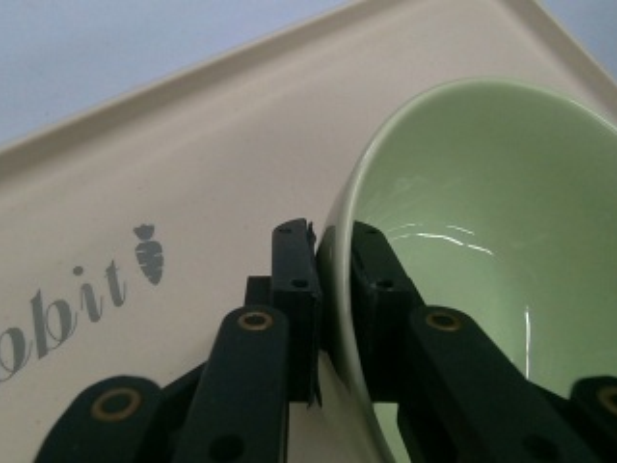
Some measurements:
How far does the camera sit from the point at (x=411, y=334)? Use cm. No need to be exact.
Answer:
7 centimeters
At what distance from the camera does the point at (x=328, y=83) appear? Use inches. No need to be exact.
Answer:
7 inches
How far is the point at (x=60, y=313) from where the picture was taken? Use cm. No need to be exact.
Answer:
12 centimeters
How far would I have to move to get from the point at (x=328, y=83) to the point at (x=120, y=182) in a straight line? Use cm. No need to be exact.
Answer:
10 centimeters
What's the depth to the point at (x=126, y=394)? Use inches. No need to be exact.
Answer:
2 inches
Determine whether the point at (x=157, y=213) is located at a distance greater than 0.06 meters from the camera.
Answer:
yes
